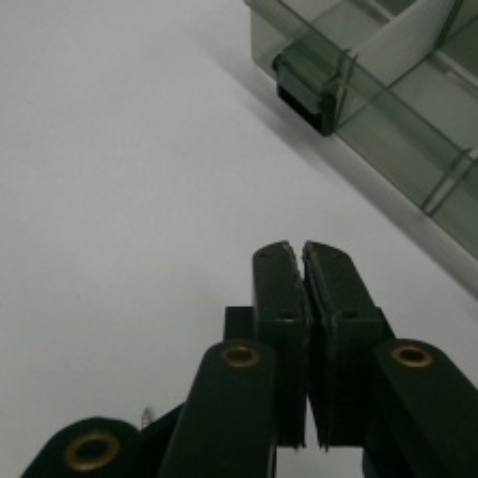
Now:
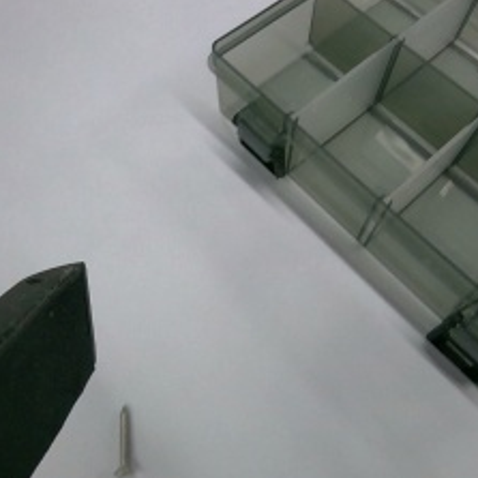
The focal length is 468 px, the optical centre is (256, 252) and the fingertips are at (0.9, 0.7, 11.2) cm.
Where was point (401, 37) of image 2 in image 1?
out of view
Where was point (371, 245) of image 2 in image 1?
[439, 215]
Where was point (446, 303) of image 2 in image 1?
out of view
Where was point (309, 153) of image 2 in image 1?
[371, 98]
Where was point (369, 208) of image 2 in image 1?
[447, 166]
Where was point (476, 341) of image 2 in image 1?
out of view
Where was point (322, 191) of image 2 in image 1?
[380, 151]
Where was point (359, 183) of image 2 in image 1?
[437, 133]
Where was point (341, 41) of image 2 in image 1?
out of view
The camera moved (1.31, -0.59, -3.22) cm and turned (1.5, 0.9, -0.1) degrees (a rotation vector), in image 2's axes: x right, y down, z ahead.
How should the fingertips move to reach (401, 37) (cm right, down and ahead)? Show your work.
Match in image 1: out of view, so can't triangulate
Estimated depth ≈ 19.4 cm
Right of the camera = (x - centre x) × depth / focal length = (401 - 256) × 19.4 / 468 = 6.0 cm
Down from the camera = (y - centre y) × depth / focal length = (37 - 252) × 19.4 / 468 = -8.9 cm
Offset = (right, down, depth) - fingertips = (6.0, -8.9, 19.4) - (0.9, 0.7, 11.2) = (5.1, -9.6, 8.2) cm
Between the fingers? no
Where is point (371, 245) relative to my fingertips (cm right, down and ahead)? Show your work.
Match in image 1: (439, 215)
Lens distortion: small
Corrected for the turn = (439, 215) rotated by (-1.5, -0.9, 0.1) degrees = (430, 228)
Shift in x = 430 - 371 = 59 px
Pixels from centre = 430 - 256 = 174 px
Depth = (focal length × move right - pixels from centre × move ahead) / shift = (468 × 1.31 - 174 × (-3.22)) / 59 = (613.08 - (-560.28)) / 59 = 1173.36 / 59 = 19.9 cm
Right of the camera = (x - centre x) × depth / focal length = (371 - 256) × 19.9 / 468 = 4.9 cm
Down from the camera = (y - centre y) × depth / focal length = (245 - 252) × 19.9 / 468 = -0.3 cm
Offset = (right, down, depth) - fingertips = (4.9, -0.3, 19.9) - (0.9, 0.7, 11.2) = (4.0, -1.0, 8.7) cm
Between the fingers? no
